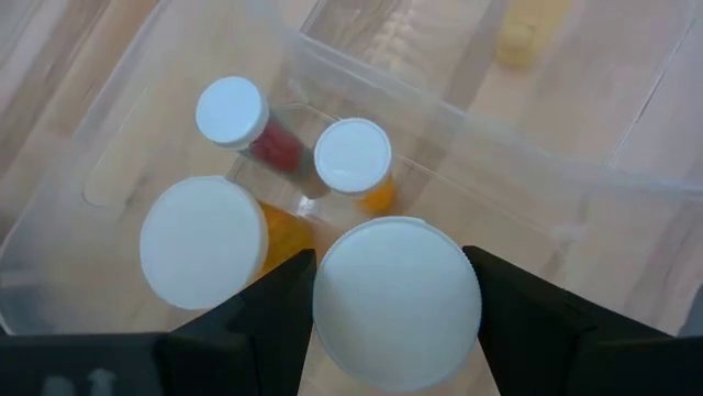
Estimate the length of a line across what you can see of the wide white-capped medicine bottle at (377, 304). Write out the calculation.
Physical span ≈ 4.3 cm
Opposite edges: (312, 304), (481, 304)
Span in the image = 481 - 312 = 169 px
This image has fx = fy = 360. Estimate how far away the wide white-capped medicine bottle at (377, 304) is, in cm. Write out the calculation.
Depth = focal length × physical span / span in the image = 360 × 4.3 / 169 = 9.2 cm
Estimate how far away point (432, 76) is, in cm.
18.9
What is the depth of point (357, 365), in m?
0.088
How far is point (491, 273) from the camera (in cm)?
8.6
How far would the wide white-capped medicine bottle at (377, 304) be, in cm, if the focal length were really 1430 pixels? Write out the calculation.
Depth = focal length × physical span / span in the image = 1430 × 4.3 / 169 = 36.4 cm
